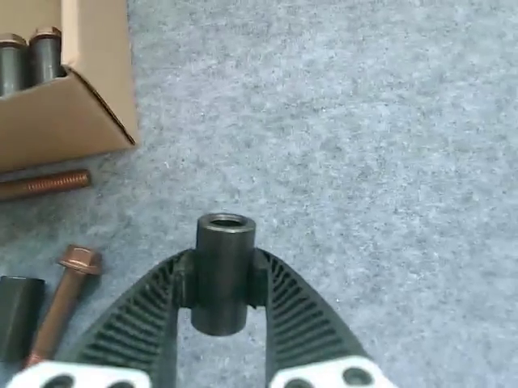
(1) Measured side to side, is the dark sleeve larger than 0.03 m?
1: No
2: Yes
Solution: 1: No
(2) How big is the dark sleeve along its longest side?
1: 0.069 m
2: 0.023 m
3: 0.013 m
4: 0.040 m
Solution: 4: 0.040 m
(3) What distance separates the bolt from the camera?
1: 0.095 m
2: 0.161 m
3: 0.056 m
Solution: 2: 0.161 m
